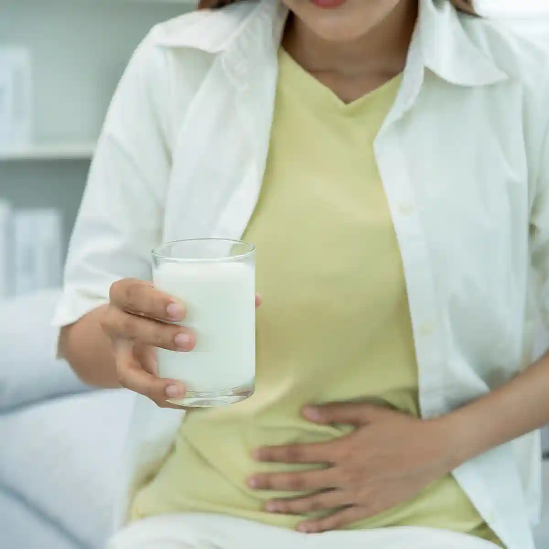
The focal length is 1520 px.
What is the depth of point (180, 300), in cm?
105.6
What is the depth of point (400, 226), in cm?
121.7
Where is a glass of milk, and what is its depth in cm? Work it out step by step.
Pixel: (211, 318)
Endpoints: (204, 239), (217, 405)
Size in pixels = sqrt((217 - 204)^2 + (405 - 239)^2) = 167 px
Physical size: about 11.7 cm
Depth = focal length * physical size / size in pixels = 1520 * 11.7 / 167 = 106.5 cm
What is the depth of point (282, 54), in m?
1.303
